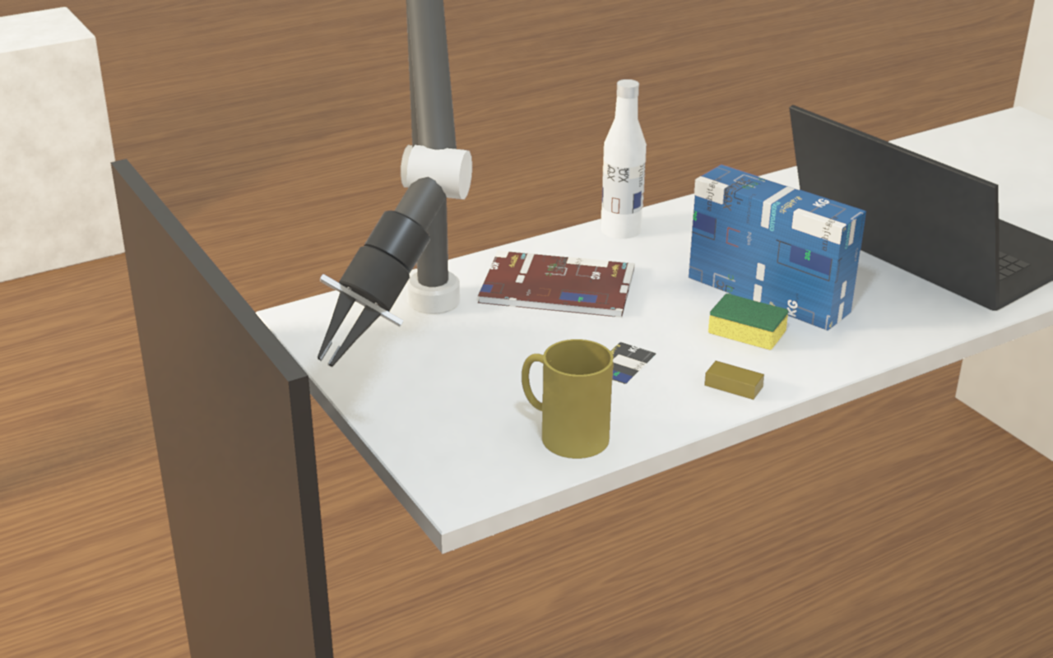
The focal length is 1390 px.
camera to the box located at [776, 245] distance pls
=> 6.0 ft
Could you estimate how far the sponge located at [748, 321] is from the camera?
=> 5.8 ft
Could you work out the distance between the sponge located at [748, 321] and the box located at [776, 245]?
=> 0.4 ft
Report the depth value at the point at [658, 210].
=> 7.0 ft
